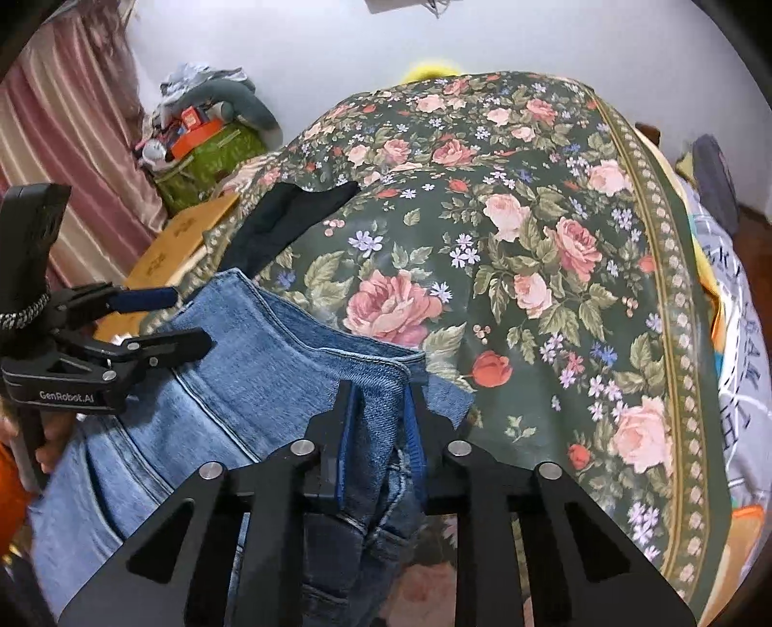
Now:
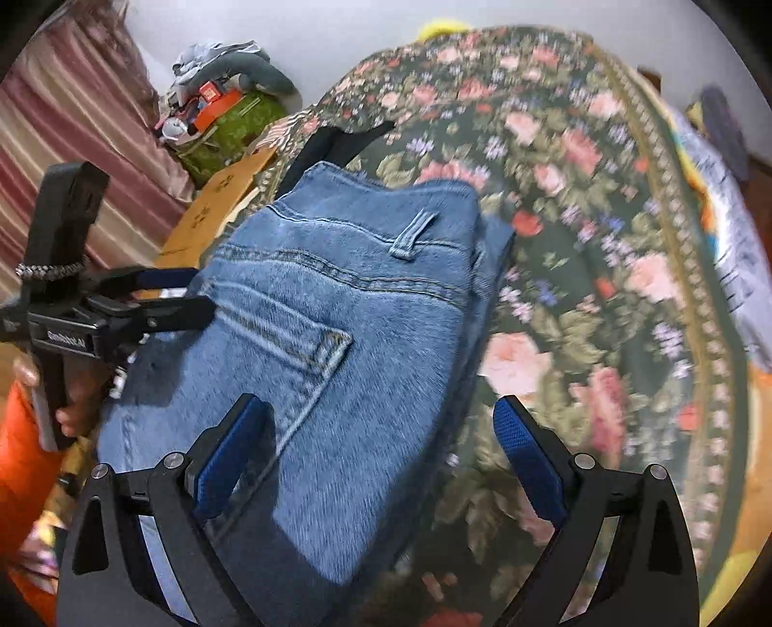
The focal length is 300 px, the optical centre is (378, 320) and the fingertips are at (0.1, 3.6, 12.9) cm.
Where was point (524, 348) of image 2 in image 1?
[444, 583]
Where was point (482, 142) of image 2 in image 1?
[448, 241]
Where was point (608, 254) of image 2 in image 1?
[594, 402]
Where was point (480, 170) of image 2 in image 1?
[440, 286]
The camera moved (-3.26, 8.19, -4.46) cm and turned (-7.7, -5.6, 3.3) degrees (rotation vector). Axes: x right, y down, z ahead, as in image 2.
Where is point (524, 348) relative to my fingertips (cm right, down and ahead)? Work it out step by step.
Same point in image 1: (444, 583)
Lens distortion: too large to triangulate
Depth: about 13.9 cm
Right of the camera: about 7.5 cm
Down from the camera: about 1.5 cm
From the fingertips = (right, down, depth) - fingertips = (7.5, 1.5, 13.9) - (0.1, 3.6, 12.9) = (7.4, -2.1, 1.0) cm
Between the fingers? no
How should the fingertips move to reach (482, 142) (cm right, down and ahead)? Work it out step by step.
Same point in image 1: (448, 241)
Lens distortion: too large to triangulate
Depth: about 23.4 cm
Right of the camera: about 9.9 cm
Down from the camera: about -16.9 cm
From the fingertips = (right, down, depth) - fingertips = (9.9, -16.9, 23.4) - (0.1, 3.6, 12.9) = (9.8, -20.5, 10.5) cm
Between the fingers? no
